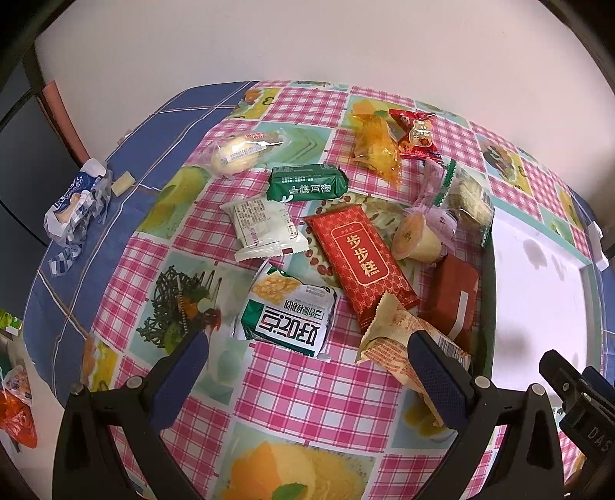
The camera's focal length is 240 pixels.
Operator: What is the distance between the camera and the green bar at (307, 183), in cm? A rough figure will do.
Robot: 21cm
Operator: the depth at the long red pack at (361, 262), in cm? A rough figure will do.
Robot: 20cm
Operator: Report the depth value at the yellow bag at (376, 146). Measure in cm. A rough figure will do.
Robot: 22cm
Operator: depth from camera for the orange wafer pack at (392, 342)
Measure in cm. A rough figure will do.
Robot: 14cm
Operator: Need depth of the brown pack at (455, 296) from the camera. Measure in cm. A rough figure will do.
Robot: 17cm
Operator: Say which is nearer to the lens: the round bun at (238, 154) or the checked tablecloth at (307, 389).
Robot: the checked tablecloth
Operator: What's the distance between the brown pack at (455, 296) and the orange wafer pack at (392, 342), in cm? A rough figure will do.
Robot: 8cm
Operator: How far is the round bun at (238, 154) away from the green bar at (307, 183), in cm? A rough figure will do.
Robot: 9cm
